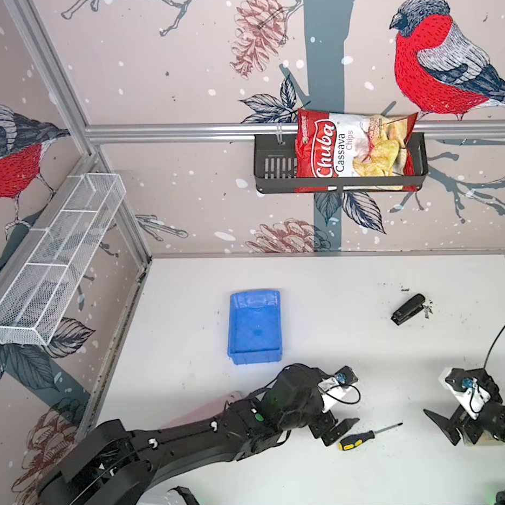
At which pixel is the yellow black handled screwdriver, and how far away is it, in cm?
(354, 441), 84.4 cm
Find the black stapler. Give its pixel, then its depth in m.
(414, 306), 1.060 m
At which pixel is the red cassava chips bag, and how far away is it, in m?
(337, 151), 0.893 m
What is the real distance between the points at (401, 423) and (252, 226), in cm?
70.5
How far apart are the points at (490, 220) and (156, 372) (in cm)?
103.8
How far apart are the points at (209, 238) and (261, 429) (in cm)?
76.5
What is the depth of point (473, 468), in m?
0.839
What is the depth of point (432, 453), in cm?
85.1
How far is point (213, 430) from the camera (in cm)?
55.4
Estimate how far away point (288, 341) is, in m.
1.028
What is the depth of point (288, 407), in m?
0.655
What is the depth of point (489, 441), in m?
0.830
